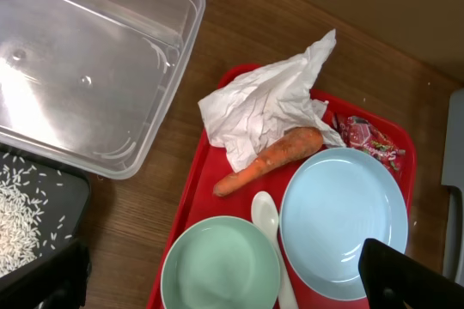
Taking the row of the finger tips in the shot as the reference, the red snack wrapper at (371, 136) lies above it.
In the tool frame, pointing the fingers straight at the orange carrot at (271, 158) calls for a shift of 51 millimetres right and 72 millimetres down.
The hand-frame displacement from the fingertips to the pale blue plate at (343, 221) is 151 millimetres right, 164 millimetres down and 217 millimetres forward.
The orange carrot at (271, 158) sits 232 millimetres from the gripper's fingertips.
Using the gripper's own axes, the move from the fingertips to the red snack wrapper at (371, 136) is 200 millimetres right, 75 millimetres down and 287 millimetres forward.
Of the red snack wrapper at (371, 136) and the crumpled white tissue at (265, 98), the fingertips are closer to the crumpled white tissue.
